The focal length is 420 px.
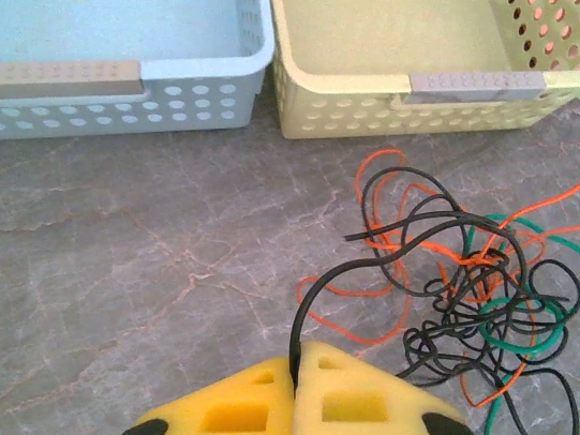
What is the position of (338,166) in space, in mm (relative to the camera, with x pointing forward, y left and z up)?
(288, -33, 35)

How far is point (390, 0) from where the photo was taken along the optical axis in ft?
1.089

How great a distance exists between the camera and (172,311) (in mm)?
246

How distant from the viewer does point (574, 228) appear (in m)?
0.300

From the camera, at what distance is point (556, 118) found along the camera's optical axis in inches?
12.86

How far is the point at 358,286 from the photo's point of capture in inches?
10.47

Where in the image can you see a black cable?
[318,283]

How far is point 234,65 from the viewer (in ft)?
0.661

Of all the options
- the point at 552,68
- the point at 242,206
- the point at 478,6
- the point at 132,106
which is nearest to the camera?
the point at 132,106

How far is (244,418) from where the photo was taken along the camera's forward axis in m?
0.072

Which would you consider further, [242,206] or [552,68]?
[552,68]

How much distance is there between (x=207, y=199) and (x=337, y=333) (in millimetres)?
116

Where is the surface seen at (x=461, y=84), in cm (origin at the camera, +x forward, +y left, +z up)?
(21.9, -9.0, 7.0)

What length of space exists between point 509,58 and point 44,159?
346 millimetres

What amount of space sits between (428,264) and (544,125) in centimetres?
15.4

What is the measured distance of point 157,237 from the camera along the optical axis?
25.7cm

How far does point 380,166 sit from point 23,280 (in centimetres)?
23.3

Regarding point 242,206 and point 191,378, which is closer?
point 191,378
